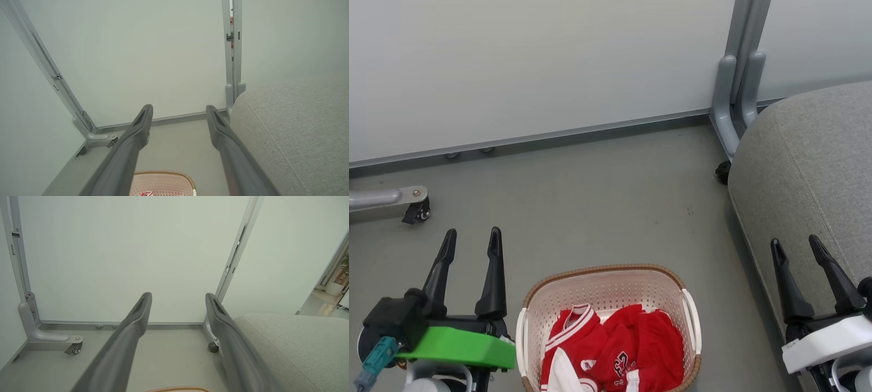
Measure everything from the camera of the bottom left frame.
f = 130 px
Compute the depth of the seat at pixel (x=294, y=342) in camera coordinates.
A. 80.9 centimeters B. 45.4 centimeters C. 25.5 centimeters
B
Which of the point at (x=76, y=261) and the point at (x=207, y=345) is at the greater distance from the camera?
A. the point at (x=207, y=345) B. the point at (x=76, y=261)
A
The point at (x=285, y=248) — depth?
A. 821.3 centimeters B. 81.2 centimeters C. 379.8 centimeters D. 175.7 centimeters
B
